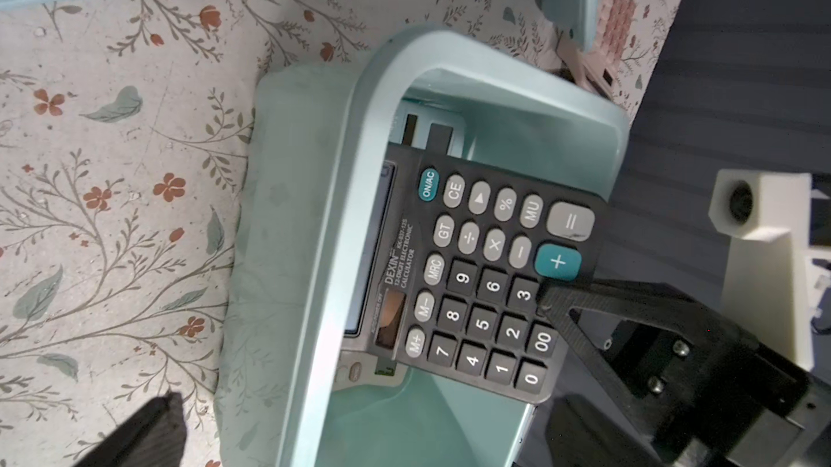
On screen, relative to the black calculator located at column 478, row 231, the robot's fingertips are lower.
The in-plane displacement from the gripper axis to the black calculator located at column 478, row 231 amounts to 6.5 cm to the right and 2.4 cm down.
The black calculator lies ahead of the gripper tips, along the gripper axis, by 12.0 cm.
